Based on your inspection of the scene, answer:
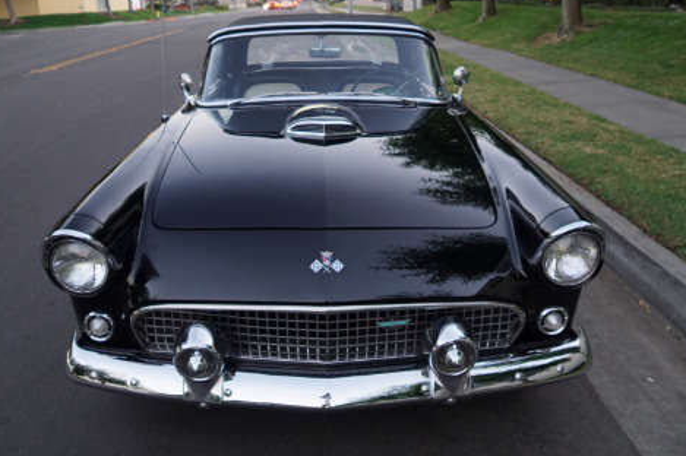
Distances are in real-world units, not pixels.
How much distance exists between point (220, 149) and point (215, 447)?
1.30 metres

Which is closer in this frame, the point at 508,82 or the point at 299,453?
the point at 299,453

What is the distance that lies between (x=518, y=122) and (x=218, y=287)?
6.27 metres

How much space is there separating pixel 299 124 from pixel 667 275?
2301 millimetres

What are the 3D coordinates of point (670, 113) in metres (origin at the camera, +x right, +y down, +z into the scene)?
(4.09, -1.43, 8.42)

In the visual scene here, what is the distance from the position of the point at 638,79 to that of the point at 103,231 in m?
10.4

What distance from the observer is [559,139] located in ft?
22.7

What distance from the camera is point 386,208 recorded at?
2580mm

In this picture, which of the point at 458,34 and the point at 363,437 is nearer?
the point at 363,437

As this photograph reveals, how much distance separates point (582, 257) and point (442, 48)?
15872 mm

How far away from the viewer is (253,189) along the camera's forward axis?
2676mm

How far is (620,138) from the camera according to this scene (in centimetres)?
697

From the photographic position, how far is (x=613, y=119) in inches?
318

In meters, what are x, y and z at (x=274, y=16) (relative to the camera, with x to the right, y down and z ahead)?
(-0.48, -1.48, 4.66)

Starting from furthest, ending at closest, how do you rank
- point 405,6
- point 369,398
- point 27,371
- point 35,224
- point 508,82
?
point 405,6
point 508,82
point 35,224
point 27,371
point 369,398

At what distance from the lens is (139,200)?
2.65m

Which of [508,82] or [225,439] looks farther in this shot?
[508,82]

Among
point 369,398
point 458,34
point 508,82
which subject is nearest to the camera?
point 369,398

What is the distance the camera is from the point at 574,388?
3.05 meters

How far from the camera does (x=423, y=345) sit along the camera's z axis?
7.97ft

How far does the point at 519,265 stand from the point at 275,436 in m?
1.17

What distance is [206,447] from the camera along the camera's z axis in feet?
8.53

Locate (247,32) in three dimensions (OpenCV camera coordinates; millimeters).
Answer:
(-597, -1225, 4172)
